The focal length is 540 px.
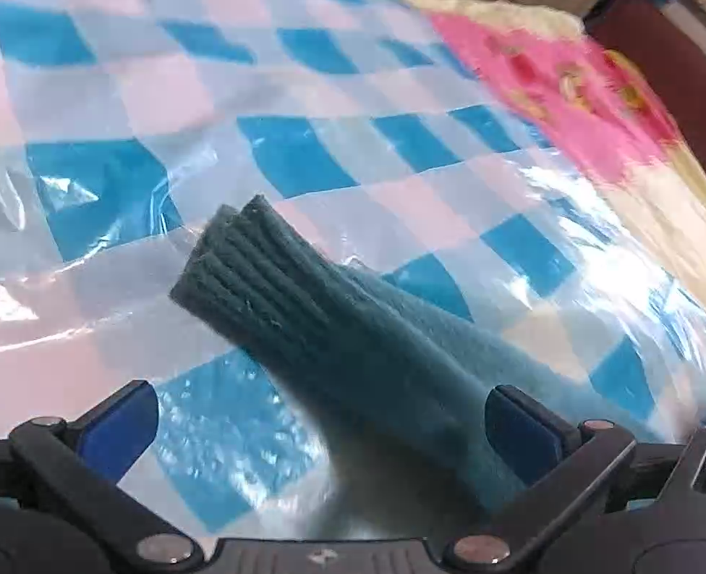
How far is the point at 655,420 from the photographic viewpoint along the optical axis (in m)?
0.289

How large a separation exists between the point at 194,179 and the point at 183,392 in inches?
3.65

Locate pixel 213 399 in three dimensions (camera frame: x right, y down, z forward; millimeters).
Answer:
(-47, 38, 175)

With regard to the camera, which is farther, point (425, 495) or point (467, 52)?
point (467, 52)

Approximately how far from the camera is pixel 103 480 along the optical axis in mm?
74

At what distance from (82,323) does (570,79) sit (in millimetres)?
788

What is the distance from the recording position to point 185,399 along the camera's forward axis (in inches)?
6.65

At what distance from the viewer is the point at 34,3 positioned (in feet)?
0.693

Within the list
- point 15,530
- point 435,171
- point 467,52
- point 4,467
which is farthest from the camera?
point 467,52

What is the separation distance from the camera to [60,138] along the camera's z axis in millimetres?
182

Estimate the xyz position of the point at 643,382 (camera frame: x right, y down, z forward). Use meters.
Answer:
(0.183, 0.061, 0.300)

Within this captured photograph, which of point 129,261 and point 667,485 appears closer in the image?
point 667,485

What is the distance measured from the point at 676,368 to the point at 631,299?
0.063 meters

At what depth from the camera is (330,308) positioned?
17.8 centimetres

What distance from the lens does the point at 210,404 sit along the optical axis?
0.174 metres

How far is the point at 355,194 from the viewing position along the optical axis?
0.882 feet

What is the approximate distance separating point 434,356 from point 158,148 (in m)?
0.140

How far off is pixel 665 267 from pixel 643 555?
0.494 m

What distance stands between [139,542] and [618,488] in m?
0.079

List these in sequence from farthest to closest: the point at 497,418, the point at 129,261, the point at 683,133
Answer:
the point at 683,133 → the point at 129,261 → the point at 497,418

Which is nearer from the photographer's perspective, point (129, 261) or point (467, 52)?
point (129, 261)

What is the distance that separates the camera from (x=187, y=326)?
181 millimetres

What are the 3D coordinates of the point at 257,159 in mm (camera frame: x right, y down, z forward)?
(-44, -60, 245)
